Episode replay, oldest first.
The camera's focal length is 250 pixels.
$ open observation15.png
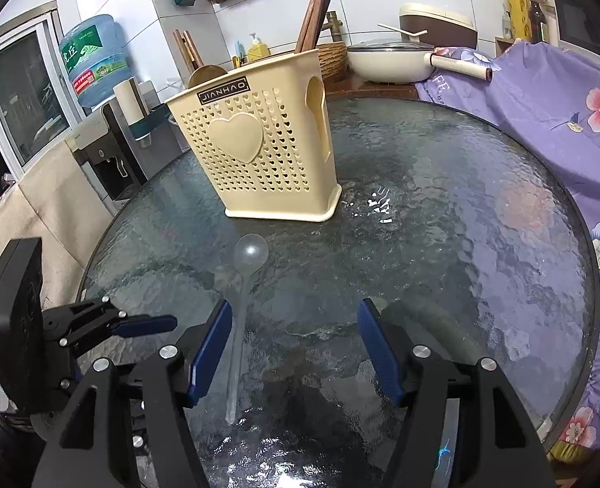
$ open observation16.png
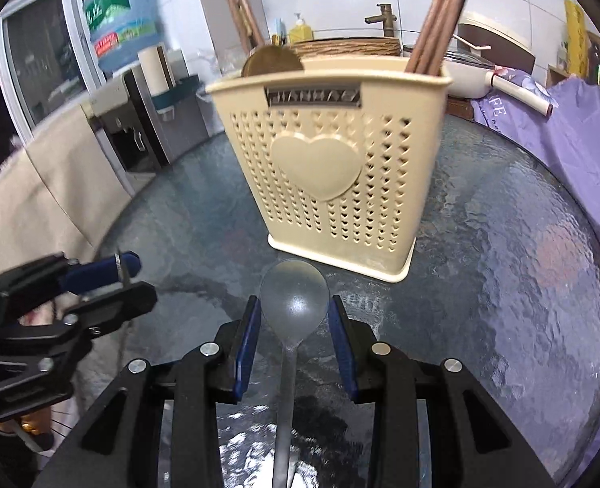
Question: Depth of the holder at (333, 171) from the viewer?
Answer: 13.7 cm

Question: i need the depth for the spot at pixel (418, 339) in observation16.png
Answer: 15.8 cm

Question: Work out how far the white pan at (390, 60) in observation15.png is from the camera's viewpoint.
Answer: 50.2 cm

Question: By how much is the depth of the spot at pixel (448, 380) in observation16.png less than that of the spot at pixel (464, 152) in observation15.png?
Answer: 22.1 cm

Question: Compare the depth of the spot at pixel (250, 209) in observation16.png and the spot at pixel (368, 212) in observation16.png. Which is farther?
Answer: the spot at pixel (250, 209) in observation16.png

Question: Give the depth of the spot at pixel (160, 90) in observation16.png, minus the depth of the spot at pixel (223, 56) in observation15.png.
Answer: -31.9 cm

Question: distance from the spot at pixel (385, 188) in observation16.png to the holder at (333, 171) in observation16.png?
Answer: 3.1 cm

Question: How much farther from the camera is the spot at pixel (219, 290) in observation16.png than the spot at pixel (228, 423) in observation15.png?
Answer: 8.7 cm

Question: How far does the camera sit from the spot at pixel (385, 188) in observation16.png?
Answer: 13.4 cm

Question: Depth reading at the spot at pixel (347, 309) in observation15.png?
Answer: 17.5 cm

